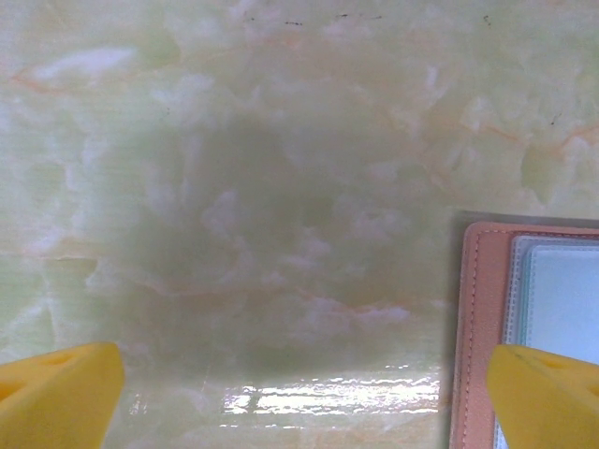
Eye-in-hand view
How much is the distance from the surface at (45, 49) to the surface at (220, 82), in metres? Close to 0.053 m.
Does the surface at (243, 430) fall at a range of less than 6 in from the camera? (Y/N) Y.
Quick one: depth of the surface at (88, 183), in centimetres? Looks like 11.4 cm.
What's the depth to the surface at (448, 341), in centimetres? It's roughly 12.7 cm from the lens.
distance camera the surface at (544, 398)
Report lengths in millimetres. I'd estimate 71 mm.
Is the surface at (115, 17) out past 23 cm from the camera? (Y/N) N.
